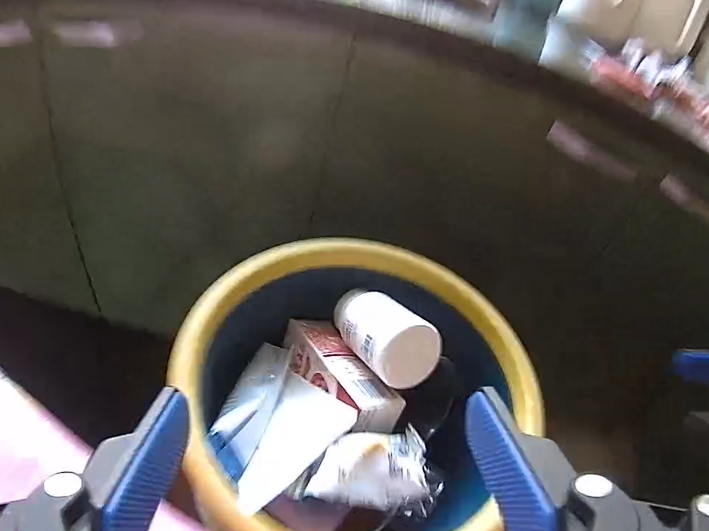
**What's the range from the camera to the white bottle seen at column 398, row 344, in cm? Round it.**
Roughly 27 cm.

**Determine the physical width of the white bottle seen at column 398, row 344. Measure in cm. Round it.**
It measures about 4 cm.

